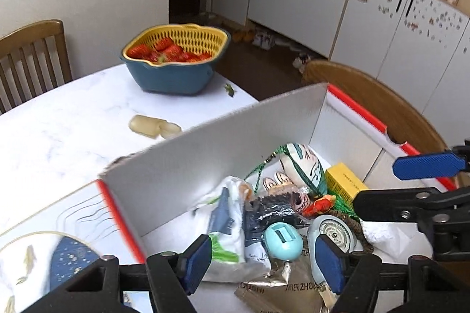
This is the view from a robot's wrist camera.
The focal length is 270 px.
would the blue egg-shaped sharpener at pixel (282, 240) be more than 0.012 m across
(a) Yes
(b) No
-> a
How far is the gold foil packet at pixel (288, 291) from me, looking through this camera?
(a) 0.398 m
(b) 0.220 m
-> b
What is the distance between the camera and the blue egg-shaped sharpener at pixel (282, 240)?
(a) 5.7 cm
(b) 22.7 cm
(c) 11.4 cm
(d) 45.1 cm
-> b
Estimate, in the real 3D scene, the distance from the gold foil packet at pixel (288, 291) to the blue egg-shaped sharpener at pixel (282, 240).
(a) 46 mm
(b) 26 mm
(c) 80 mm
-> a
